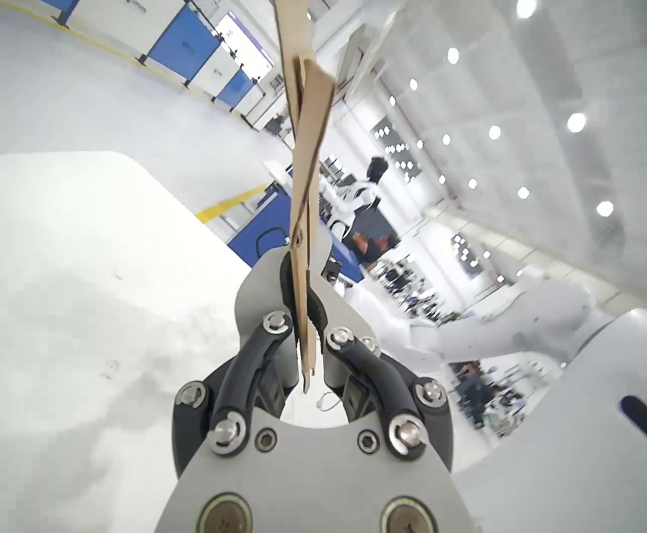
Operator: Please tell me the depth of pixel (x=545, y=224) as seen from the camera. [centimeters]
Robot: It's 728.4cm away.
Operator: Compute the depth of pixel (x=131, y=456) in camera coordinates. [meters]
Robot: Around 0.222m.
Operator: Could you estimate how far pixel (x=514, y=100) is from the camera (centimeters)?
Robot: The camera is 569.7cm from pixel (x=514, y=100).
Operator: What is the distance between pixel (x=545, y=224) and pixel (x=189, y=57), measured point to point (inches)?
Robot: Close to 403.9in.
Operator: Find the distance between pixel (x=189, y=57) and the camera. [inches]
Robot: Maybe 149.8in.
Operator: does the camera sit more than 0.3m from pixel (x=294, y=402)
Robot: Yes
